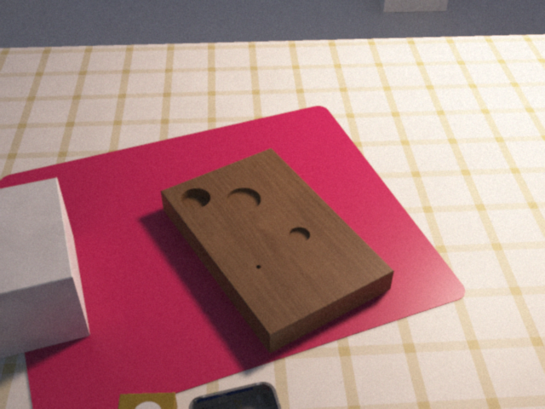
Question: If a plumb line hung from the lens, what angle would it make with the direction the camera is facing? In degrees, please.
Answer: About 47°.

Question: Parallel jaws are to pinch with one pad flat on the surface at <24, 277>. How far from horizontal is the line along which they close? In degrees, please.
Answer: About 90°.

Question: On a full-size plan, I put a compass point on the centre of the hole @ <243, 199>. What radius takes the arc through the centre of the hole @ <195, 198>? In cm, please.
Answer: About 5 cm.

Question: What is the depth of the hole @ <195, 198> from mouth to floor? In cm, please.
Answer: About 1 cm.

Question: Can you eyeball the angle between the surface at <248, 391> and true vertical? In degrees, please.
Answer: About 2°.

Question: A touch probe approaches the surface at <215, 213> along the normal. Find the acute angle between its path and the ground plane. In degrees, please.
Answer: About 90°.

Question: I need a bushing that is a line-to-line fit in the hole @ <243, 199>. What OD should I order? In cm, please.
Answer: About 3 cm.

